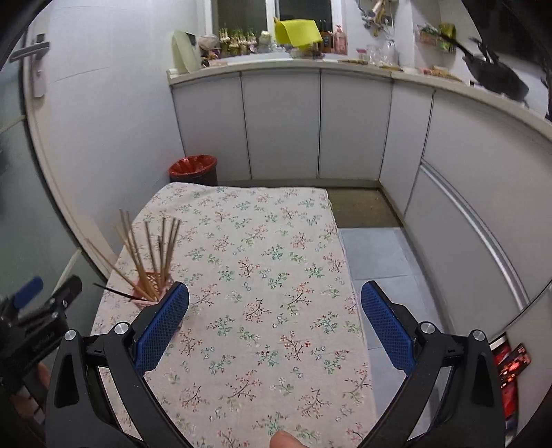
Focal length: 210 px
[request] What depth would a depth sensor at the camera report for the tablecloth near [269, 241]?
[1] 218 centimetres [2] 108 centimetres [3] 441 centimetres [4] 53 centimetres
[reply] 4
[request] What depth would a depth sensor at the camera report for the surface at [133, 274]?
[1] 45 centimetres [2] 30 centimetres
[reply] 1
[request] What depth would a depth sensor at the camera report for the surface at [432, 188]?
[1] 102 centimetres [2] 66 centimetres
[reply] 2
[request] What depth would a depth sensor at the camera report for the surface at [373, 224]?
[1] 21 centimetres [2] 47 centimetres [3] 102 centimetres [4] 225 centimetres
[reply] 3
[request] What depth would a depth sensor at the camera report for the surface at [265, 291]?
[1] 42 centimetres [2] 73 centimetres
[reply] 1
